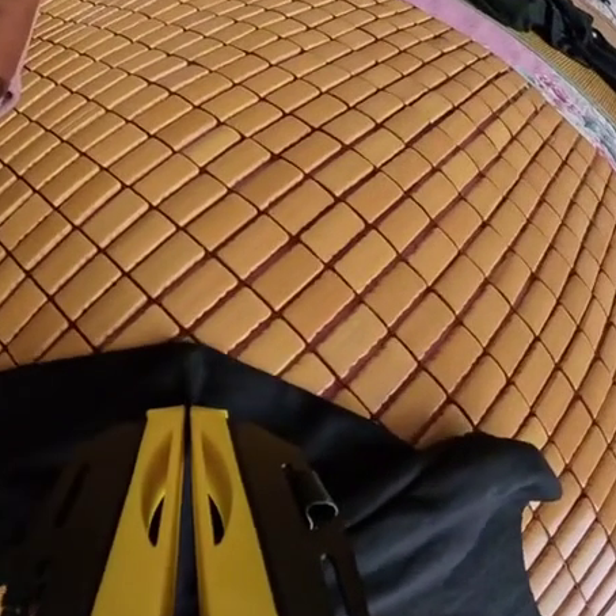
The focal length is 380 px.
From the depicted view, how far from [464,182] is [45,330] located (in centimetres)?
30.0

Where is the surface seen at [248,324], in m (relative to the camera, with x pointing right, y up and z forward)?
(-0.031, -0.009, 0.202)

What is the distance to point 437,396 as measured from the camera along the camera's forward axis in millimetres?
212

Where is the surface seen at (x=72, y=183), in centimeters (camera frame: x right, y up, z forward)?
(-14.8, 9.2, 22.0)

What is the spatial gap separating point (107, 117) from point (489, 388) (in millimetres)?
315

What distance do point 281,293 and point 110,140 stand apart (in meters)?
0.167

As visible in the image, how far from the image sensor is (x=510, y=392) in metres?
0.225

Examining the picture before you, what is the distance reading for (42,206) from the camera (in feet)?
0.691

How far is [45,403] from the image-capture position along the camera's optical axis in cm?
16.4

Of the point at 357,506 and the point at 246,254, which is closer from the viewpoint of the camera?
the point at 357,506

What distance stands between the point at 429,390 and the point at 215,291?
0.430 ft

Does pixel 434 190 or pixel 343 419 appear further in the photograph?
pixel 434 190

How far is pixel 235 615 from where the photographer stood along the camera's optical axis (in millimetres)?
50

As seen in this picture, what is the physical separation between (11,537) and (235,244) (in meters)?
0.210

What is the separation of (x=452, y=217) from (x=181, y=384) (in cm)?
20.9

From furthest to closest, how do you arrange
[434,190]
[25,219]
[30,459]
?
1. [434,190]
2. [25,219]
3. [30,459]

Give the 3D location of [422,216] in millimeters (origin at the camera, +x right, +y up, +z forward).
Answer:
(77, 61, 255)

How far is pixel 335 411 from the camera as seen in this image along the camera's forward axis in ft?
0.627

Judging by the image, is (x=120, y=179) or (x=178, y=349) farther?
(x=120, y=179)

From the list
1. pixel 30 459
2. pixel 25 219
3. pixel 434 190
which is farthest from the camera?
pixel 434 190

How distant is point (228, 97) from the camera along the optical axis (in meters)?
0.270

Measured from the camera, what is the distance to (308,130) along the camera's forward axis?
0.266 m

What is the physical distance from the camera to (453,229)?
258 millimetres
